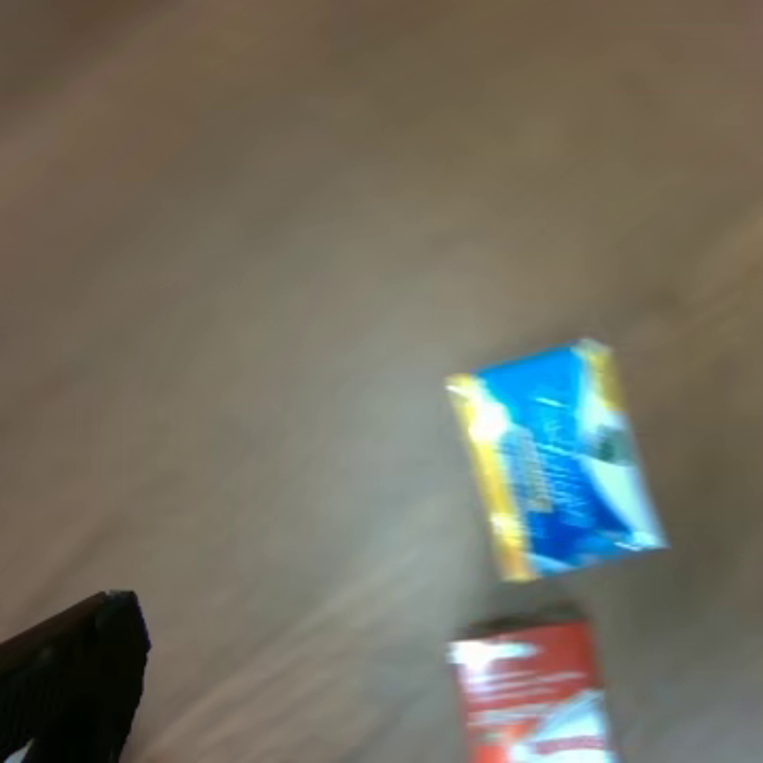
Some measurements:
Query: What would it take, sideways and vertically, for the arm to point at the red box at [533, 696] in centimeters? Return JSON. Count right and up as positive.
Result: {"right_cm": 3.4, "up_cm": -21.5}
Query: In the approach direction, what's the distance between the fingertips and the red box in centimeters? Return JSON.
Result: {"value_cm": 17.3}
